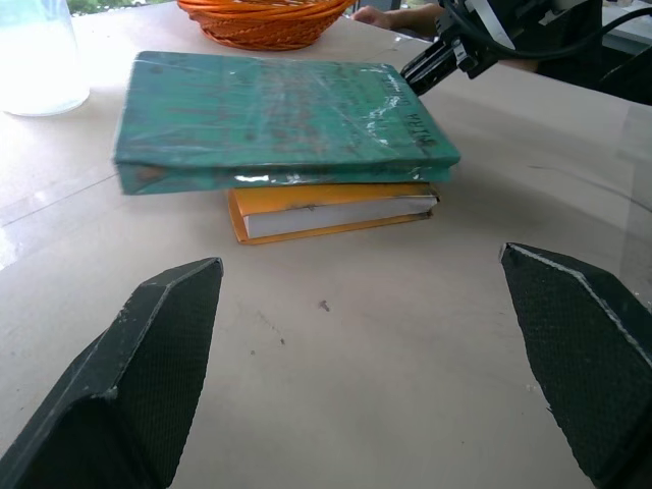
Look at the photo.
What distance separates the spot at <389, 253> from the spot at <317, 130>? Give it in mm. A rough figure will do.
93 mm
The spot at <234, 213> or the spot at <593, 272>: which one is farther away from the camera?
The spot at <234, 213>
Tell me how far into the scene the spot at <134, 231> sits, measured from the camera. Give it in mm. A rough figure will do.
247 mm
